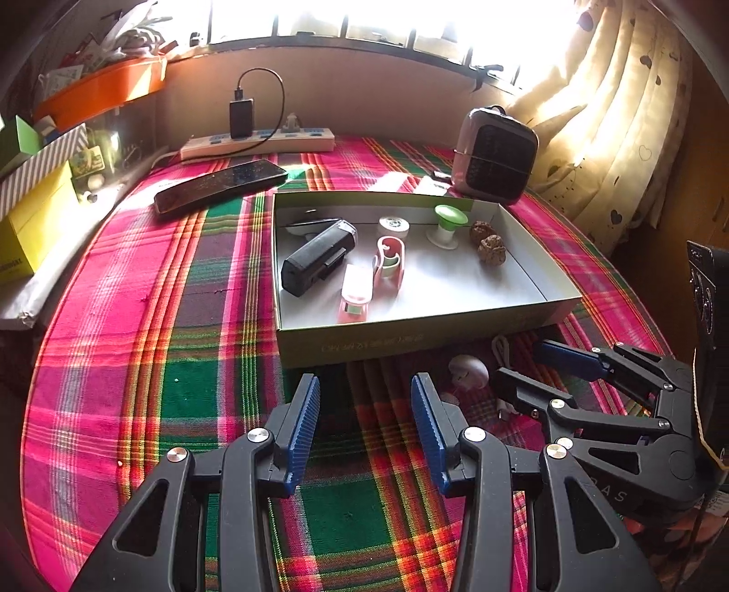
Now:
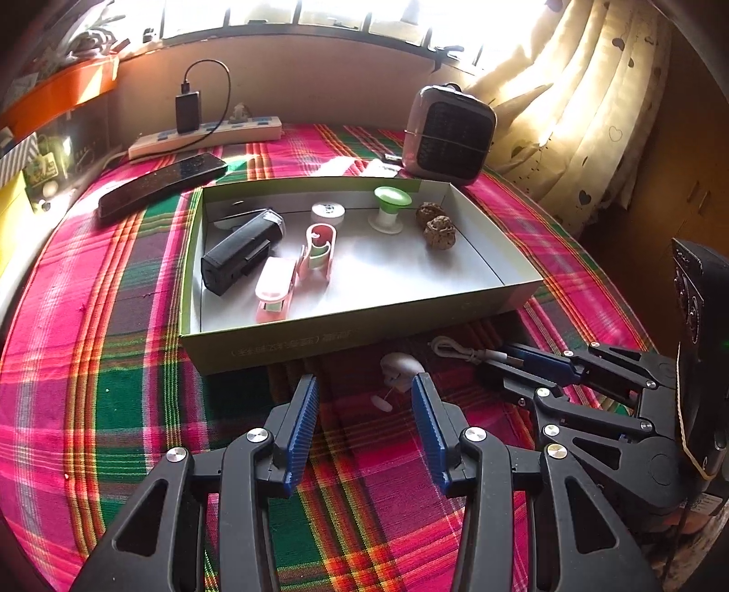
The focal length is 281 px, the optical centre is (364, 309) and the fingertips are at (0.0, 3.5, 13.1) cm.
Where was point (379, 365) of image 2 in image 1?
[448, 365]
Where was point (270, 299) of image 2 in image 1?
[356, 302]
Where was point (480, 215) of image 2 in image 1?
[526, 235]
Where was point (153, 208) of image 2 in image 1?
[215, 208]
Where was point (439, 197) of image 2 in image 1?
[488, 217]
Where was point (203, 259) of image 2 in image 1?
[286, 261]
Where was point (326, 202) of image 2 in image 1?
[392, 217]
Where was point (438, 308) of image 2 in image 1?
[495, 318]
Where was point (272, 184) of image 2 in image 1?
[341, 196]
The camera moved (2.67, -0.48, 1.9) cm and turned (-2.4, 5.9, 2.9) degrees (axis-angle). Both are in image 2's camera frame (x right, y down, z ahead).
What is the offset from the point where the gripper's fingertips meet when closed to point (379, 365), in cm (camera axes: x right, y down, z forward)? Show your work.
Match in image 1: (448, 365)
Lens distortion: too large to triangulate
Estimated depth ≈ 15.8 cm
Right of the camera = (x − centre x) × depth / focal length = (379 − 364) × 15.8 / 281 = 0.8 cm
Down from the camera = (y − centre y) × depth / focal length = (365 − 309) × 15.8 / 281 = 3.1 cm
Offset = (right, down, depth) − fingertips = (0.8, 3.1, 15.8) − (0.0, 3.5, 13.1) = (0.8, -0.4, 2.7) cm
Would closing now pinch that exact spot? no
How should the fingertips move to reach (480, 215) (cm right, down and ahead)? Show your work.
Match in image 1: (526, 235)
Lens distortion: too large to triangulate
Estimated depth ≈ 23.8 cm
Right of the camera ≈ 10.9 cm
Down from the camera ≈ -8.9 cm
Offset = (right, down, depth) − fingertips = (10.9, -8.9, 23.8) − (0.0, 3.5, 13.1) = (10.9, -12.4, 10.7) cm
Would closing now pinch that exact spot? no
